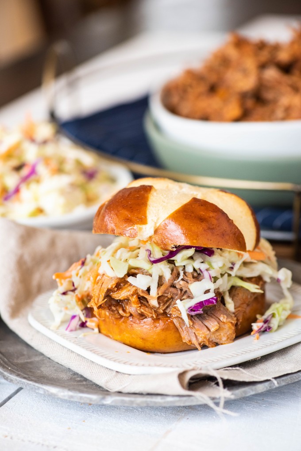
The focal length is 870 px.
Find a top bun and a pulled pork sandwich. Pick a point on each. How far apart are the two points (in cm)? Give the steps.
Top bun: pixel (179, 215), depth: about 53.3 cm
Pulled pork sandwich: pixel (174, 270), depth: about 54.1 cm
Offset across the image: about 3.4 cm
Depth offset = 54.1 - 53.3 = 0.8 cm
Total distance = sqrt(offset across the image^2 + depth offset^2) = sqrt(3.4^2 + 0.8^2) = 3.5 cm
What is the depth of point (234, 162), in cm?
74.1
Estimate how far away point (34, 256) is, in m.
0.63
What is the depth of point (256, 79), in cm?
75.2
